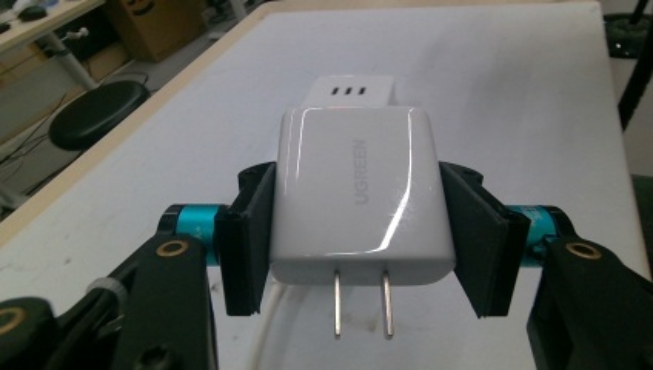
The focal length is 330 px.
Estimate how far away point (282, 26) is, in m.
0.609
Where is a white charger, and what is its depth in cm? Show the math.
Position in the image: (361, 232)
Edges: (274, 206), (445, 206)
Size in pixels = 445 − 274 = 171 px
True size ≈ 4.9 cm
Depth = focal length × true size ÷ size in pixels = 330 × 4.9 ÷ 171 = 9.5 cm
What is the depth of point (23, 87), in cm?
163.5
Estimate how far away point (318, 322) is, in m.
0.210
